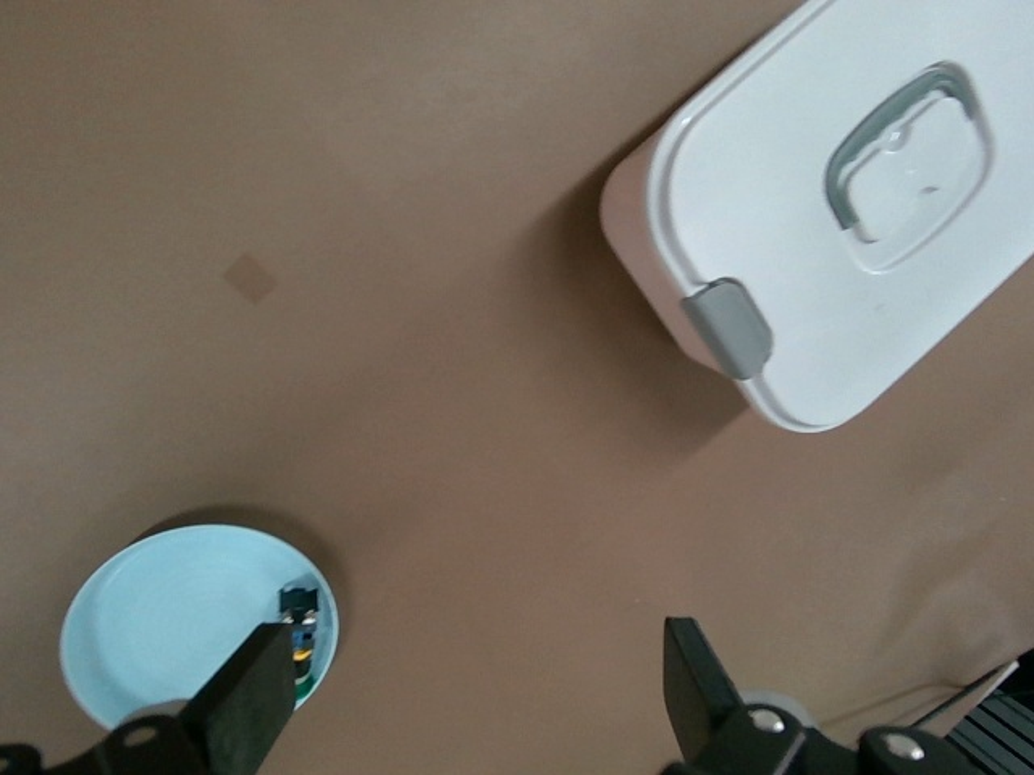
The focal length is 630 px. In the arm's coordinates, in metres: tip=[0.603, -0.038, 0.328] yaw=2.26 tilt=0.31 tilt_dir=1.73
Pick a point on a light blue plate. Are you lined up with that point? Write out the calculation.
Light blue plate: at (170, 606)
Spot straight below the gripper: (390, 376)
Gap right in the image ≈ -0.175 m
Gap up in the image ≈ -0.163 m
Image right, in the arm's axes = (cos(yaw), sin(yaw)) = (cos(2.26), sin(2.26)) = (-0.636, 0.772)
Image up, in the arm's axes = (-sin(yaw), cos(yaw)) = (-0.772, -0.636)
Move = gap right · image right + gap up · image up = -0.175 · (-0.636, 0.772) + (-0.163) · (-0.772, -0.636) = (0.237, -0.031) m
Target = tip + move = (0.603, -0.038) + (0.237, -0.031) = (0.840, -0.069) m
Distance to move = √(0.237² + (-0.031)²) = 0.239 m
Lined up (within 0.02 m)? 0.239 ≥ 0.02, so no
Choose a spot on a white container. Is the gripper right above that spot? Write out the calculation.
White container: at (831, 205)
Spot straight below the gripper: (390, 376)
Gap right in the image ≈ 0.257 m
Gap up in the image ≈ 0.116 m
Image right, in the arm's axes = (cos(yaw), sin(yaw)) = (cos(2.26), sin(2.26)) = (-0.636, 0.772)
Image up, in the arm's axes = (-sin(yaw), cos(yaw)) = (-0.772, -0.636)
Move = gap right · image right + gap up · image up = 0.257 · (-0.636, 0.772) + 0.116 · (-0.772, -0.636) = (-0.253, 0.125) m
Target = tip + move = (0.603, -0.038) + (-0.253, 0.125) = (0.350, 0.087) m
Distance to move = √((-0.253)² + 0.125²) = 0.282 m
Lined up (within 0.02 m)? 0.282 ≥ 0.02, so no
